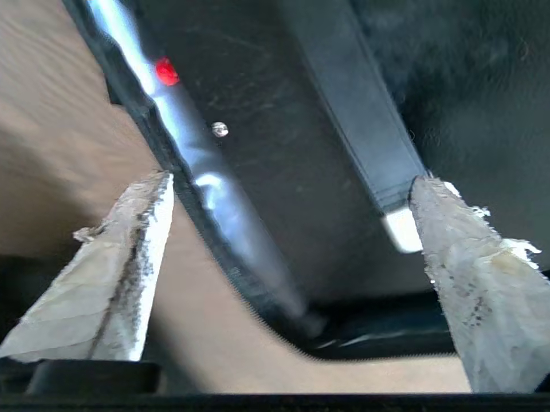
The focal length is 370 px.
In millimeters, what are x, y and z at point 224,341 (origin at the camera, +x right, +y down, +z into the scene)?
(-75, 199, 533)

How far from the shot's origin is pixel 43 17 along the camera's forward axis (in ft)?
1.283

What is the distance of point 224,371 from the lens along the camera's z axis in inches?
22.31

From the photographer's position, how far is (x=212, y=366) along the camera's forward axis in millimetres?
573

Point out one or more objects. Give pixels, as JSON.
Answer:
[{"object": "case", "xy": [264, 86]}]

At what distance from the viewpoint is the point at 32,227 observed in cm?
58.6

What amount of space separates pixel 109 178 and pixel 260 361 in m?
0.327

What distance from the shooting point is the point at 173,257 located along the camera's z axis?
0.487 m

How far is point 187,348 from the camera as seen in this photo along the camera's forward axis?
0.576 meters

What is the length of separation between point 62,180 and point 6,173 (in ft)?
0.405

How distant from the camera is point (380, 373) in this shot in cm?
44.3

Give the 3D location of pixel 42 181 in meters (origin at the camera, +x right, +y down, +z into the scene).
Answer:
(-0.344, -0.036, 0.523)

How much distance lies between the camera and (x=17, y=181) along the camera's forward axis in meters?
0.544

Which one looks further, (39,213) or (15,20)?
(39,213)

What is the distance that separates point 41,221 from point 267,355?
413mm

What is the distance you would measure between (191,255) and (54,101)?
10.13 inches

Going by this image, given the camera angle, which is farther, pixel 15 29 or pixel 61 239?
pixel 61 239
